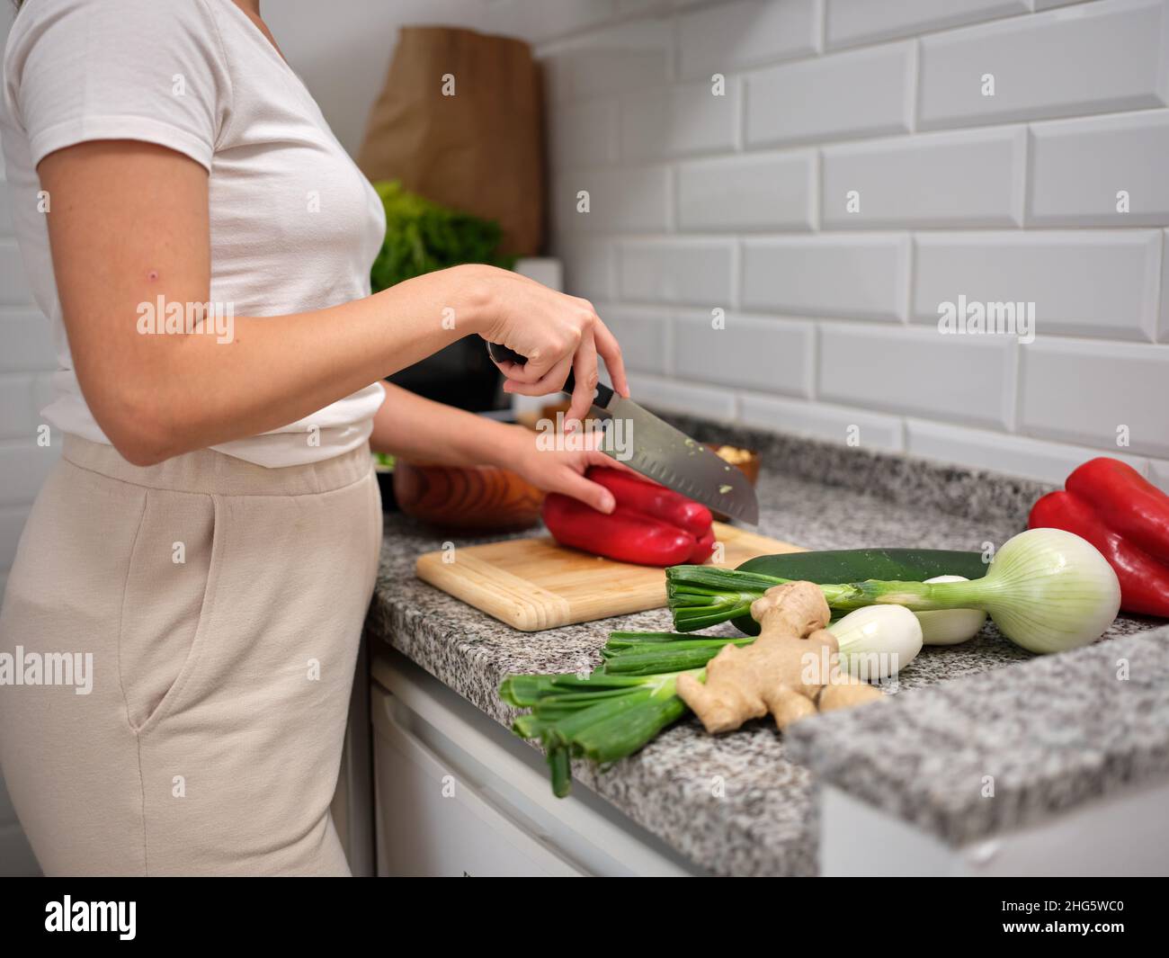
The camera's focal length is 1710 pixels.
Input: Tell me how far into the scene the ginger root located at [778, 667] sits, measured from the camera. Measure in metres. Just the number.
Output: 1.064
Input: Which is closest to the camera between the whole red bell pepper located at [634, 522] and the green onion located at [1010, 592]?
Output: green onion
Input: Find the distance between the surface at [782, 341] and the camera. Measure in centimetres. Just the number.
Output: 176.1
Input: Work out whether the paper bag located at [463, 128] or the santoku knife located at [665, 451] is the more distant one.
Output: paper bag
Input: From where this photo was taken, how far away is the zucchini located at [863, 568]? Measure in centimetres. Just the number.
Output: 125.4
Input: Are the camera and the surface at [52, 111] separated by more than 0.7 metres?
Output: yes
